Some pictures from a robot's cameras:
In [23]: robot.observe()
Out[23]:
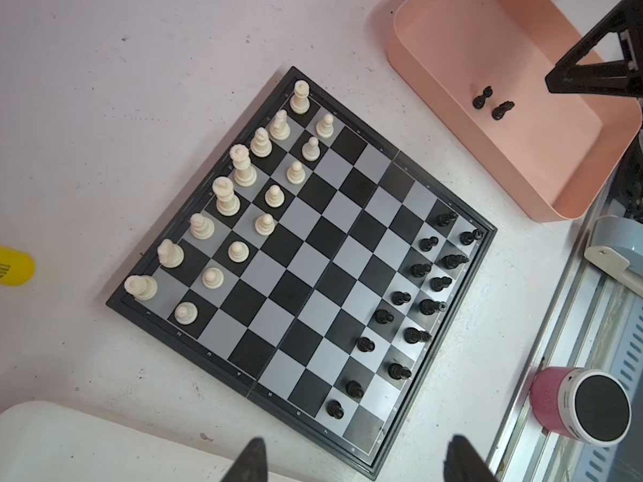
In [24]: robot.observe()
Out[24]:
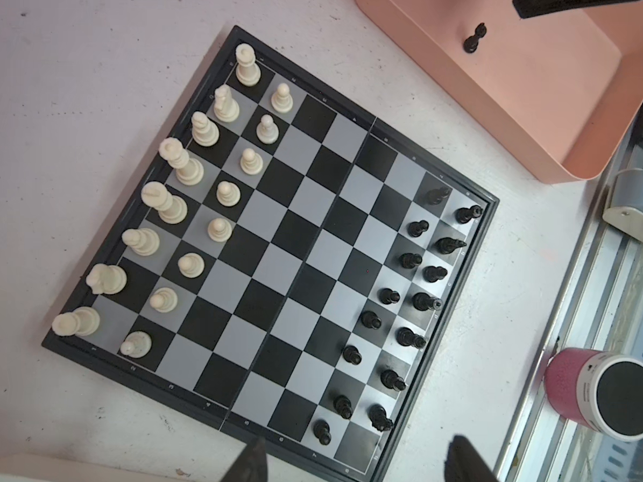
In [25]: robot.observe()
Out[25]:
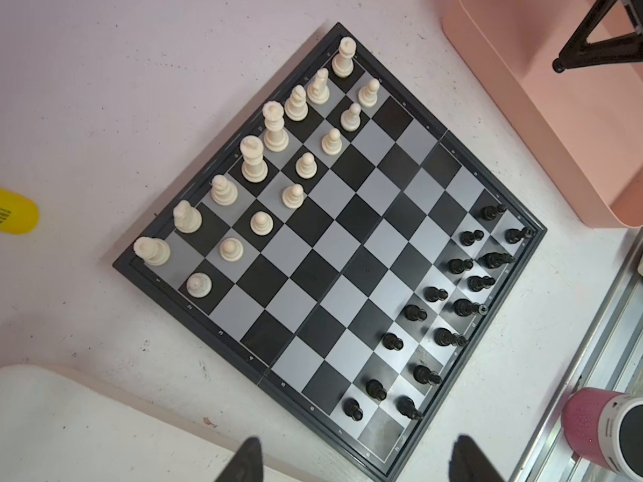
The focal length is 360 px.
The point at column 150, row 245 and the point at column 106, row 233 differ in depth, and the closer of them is the point at column 150, row 245.
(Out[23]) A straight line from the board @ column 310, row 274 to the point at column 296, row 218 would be 0.047 metres long.
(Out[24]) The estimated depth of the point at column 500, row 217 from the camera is 0.322 metres.
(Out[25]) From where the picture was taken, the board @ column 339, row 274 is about 0.278 metres away.
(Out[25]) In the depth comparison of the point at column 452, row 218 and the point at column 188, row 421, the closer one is the point at column 188, row 421.
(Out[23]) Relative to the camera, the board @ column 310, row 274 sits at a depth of 0.313 metres.
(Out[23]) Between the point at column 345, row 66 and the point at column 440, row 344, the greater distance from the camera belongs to the point at column 345, row 66.
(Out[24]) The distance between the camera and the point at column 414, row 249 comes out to 0.286 metres.
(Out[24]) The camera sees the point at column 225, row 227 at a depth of 0.258 metres.
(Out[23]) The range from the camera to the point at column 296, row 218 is 0.321 metres.
